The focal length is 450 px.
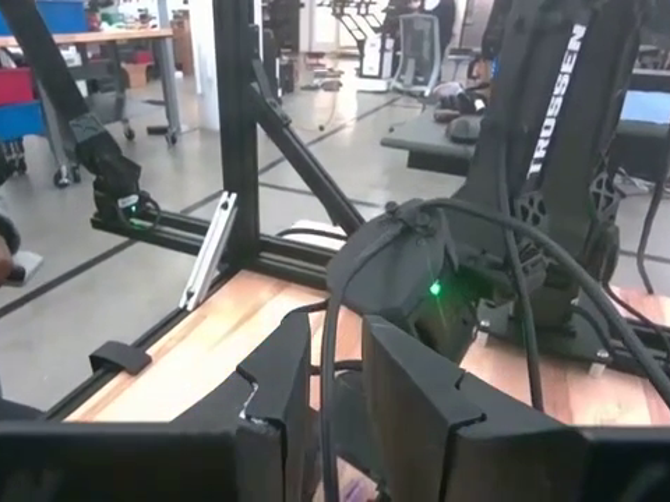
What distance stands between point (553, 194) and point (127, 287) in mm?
1997

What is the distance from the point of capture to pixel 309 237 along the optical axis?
0.661m

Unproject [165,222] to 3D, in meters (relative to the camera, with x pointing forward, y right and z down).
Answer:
(0.677, -0.262, -0.044)

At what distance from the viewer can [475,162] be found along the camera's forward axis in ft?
1.010

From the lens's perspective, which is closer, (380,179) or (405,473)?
(405,473)

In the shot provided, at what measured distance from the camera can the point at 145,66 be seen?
175.76 inches

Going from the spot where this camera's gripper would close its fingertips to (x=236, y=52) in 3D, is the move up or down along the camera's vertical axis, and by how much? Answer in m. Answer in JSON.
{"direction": "up", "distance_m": 0.229}

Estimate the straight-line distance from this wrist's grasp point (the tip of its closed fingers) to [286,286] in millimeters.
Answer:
466

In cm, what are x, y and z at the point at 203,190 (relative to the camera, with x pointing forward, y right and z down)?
(303.4, -90.8, -41.7)

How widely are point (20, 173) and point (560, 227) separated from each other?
155.99 inches

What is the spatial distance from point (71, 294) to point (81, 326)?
0.272 metres

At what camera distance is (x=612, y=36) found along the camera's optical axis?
309 millimetres

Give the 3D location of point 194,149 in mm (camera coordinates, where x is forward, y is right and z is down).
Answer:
(3902, -1244, -895)

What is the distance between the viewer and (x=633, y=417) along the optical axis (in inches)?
16.32

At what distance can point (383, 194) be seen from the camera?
3.043 meters

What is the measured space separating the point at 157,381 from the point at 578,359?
0.404 meters

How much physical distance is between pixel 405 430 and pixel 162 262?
2324 millimetres

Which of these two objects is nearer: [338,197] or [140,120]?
[338,197]

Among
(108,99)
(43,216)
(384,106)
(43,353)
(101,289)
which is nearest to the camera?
(43,353)

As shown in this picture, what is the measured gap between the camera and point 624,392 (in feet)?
1.447

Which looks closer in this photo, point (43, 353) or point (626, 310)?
point (626, 310)

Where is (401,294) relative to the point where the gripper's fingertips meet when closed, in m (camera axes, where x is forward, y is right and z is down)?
(0.133, 0.034, 0.004)

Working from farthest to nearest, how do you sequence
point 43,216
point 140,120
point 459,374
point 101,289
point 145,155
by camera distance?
point 140,120 > point 145,155 > point 43,216 > point 101,289 > point 459,374

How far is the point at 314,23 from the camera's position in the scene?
4.838m

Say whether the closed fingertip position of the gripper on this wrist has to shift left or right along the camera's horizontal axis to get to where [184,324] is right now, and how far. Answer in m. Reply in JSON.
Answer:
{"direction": "left", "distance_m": 0.167}

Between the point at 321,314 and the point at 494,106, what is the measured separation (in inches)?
11.91

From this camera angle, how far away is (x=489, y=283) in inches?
11.49
